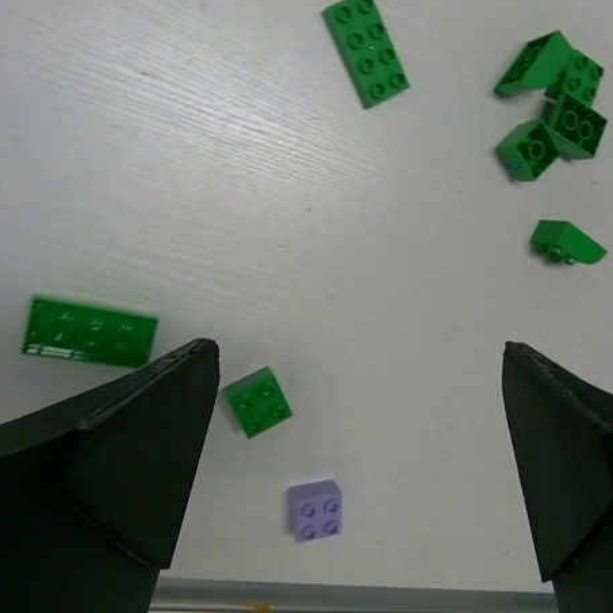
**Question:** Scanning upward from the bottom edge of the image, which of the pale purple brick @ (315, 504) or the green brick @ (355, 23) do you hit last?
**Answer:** the green brick

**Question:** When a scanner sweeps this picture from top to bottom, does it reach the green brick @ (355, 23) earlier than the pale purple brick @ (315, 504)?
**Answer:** yes

